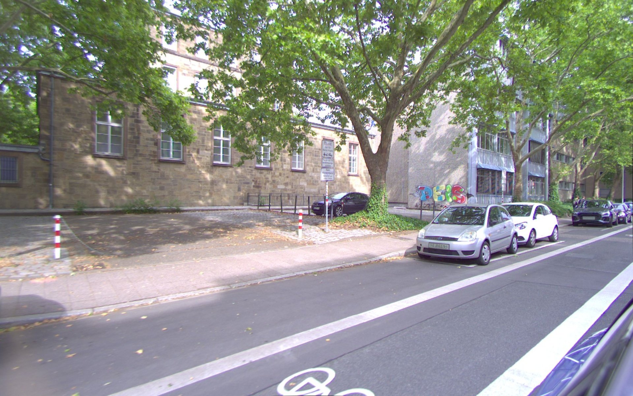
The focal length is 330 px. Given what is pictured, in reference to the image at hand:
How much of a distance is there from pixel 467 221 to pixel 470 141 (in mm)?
16954

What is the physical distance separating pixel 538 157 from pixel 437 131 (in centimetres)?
1611

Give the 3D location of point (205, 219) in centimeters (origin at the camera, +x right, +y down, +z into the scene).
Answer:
(-520, 118, 1592)

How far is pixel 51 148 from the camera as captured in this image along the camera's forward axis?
17868 mm

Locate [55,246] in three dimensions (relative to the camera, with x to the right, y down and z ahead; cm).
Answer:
(-632, 124, 806)

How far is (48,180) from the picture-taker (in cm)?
1788

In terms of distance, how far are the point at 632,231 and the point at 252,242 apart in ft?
58.7

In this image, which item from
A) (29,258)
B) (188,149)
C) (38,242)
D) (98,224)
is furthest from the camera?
(188,149)

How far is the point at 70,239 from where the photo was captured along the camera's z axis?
9.19m

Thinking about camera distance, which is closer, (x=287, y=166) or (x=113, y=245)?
(x=113, y=245)

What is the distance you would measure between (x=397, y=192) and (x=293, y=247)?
1012 inches

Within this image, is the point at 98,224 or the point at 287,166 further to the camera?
the point at 287,166

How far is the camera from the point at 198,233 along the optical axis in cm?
1118

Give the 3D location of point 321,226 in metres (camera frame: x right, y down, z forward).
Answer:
(0.37, 1.24, 13.17)

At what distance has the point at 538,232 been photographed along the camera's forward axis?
1104cm

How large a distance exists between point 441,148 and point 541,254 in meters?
22.0

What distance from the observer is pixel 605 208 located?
19540 mm

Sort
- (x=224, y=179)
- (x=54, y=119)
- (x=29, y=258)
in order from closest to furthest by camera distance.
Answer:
(x=29, y=258), (x=54, y=119), (x=224, y=179)

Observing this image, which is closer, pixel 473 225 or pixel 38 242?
pixel 473 225

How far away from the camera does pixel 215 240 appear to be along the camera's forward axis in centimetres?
996

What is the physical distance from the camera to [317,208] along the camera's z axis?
18.6 meters

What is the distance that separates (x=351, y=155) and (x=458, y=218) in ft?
82.9

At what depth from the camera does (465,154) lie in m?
27.9
